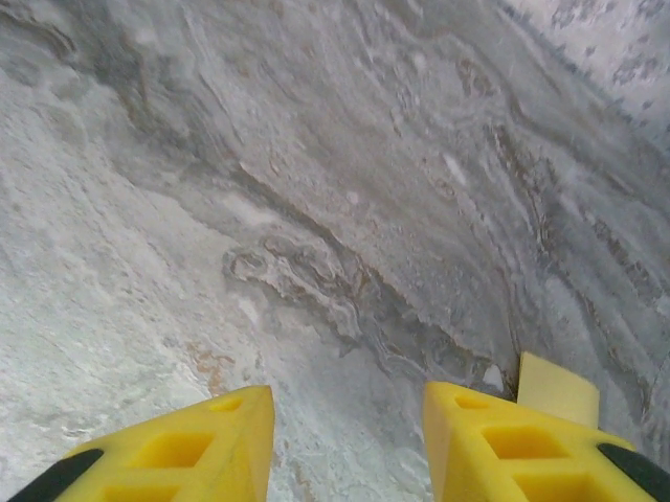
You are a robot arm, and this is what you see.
the spot at pixel (x=646, y=342) distance from viewpoint	42.6cm
camera-to-spot at pixel (x=60, y=360) distance	20.4cm
distance from camera to the spot at pixel (x=111, y=59)	25.7cm
camera range to the spot at pixel (x=275, y=450)	23.7cm
more distant: the spot at pixel (x=72, y=53) or the spot at pixel (x=545, y=173)	The spot at pixel (x=545, y=173)
